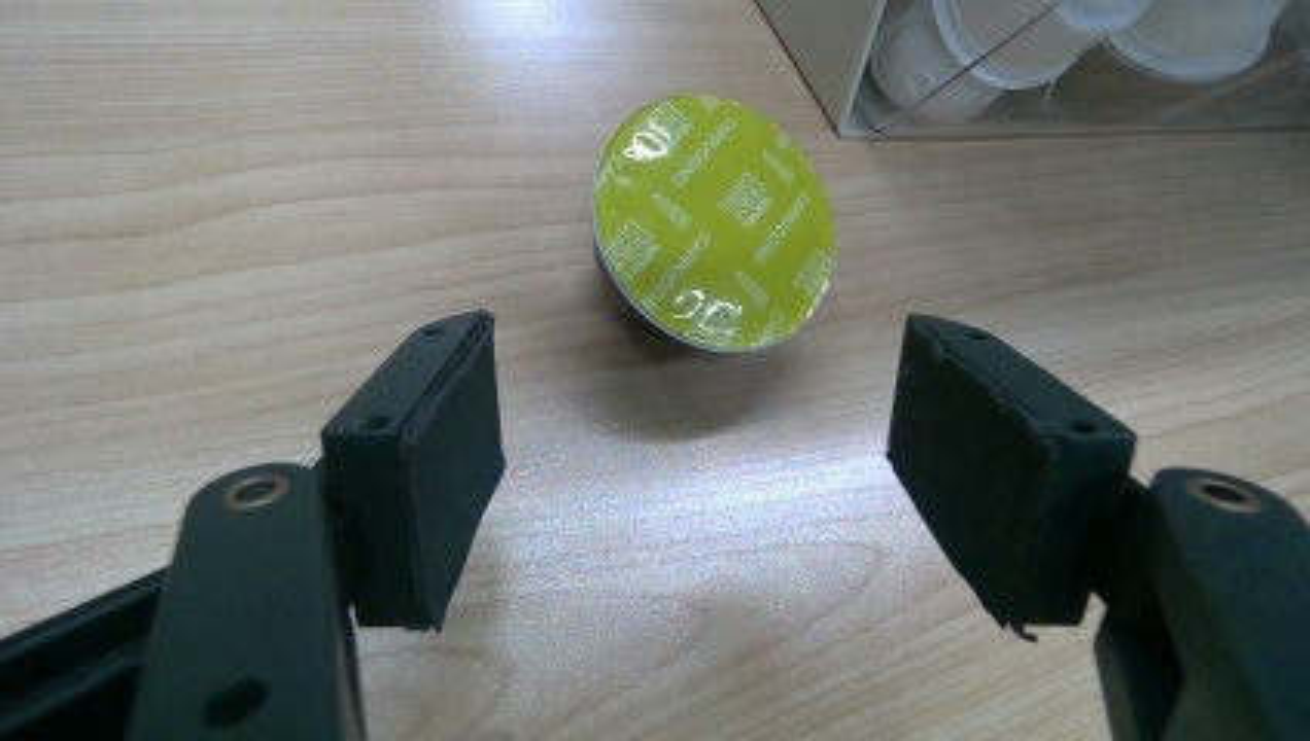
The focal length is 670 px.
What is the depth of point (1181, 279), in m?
0.206
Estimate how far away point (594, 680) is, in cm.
11.5
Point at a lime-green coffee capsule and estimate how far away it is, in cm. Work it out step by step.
Pixel: (712, 211)
Edges: (713, 97), (713, 350)
Apparent span = 350 - 97 = 253 px
Physical span ~ 5.3 cm
Distance = focal length * physical span / apparent span = 670 * 5.3 / 253 = 14.0 cm
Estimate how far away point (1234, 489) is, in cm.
6.6
